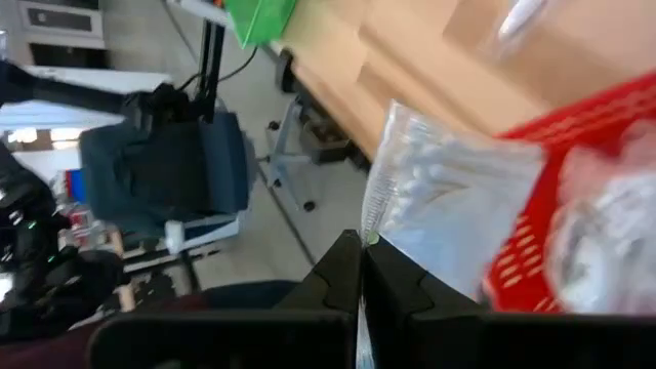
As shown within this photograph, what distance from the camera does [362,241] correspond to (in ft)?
0.313

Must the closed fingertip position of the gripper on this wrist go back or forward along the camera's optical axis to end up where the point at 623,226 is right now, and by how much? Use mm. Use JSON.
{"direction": "forward", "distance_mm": 32}

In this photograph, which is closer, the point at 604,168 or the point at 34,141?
the point at 604,168

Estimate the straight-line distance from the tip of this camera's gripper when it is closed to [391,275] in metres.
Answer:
0.036

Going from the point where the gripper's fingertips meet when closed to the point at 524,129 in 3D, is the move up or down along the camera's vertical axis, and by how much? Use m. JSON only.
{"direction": "up", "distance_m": 0.051}

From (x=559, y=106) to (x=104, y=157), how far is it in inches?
74.74

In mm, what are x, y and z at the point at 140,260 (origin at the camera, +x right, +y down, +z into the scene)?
(-1913, 752, 3362)

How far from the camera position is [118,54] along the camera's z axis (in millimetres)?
4526

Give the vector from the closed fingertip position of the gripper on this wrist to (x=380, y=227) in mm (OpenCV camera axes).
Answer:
(8, -4, 9)

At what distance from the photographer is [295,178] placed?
7.019 ft

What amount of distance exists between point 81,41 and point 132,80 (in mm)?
1045

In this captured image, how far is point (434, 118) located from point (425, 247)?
0.204 meters

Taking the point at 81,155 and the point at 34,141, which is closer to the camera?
the point at 81,155

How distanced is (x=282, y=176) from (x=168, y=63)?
3.177 meters

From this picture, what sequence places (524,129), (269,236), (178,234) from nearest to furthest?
(524,129) → (178,234) → (269,236)

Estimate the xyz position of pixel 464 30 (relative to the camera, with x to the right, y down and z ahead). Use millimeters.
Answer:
(109, -125, 264)

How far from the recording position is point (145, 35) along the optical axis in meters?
4.272

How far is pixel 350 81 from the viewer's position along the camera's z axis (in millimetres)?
383

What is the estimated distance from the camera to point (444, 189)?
0.123 meters

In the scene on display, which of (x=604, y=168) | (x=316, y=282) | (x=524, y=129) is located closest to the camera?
(x=316, y=282)

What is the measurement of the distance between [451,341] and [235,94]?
2.982 metres

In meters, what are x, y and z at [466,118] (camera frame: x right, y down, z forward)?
(0.114, -0.057, 0.274)

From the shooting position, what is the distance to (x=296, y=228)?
221.6cm

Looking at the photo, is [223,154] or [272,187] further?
[272,187]

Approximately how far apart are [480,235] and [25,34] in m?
5.812

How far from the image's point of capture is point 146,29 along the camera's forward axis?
4231mm

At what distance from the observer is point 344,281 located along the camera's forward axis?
0.229 feet
